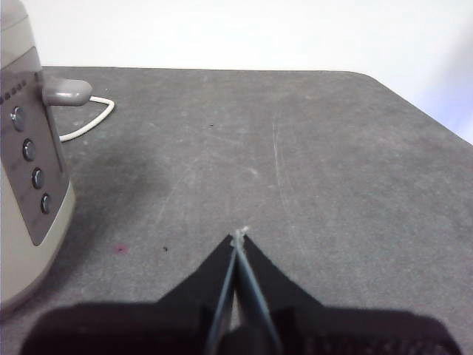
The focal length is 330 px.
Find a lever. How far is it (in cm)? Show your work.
Position in the image: (67, 92)
Edge pixels: (65, 106), (66, 79)
Size in pixels = √((66 - 65)² + (106 - 79)²) = 27 px
Actual size ≈ 1.9 cm
Depth = focal length · actual size / size in pixels = 330 · 1.9 / 27 = 23.2 cm
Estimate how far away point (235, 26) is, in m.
0.680
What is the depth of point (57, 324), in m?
0.053
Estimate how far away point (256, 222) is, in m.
0.322
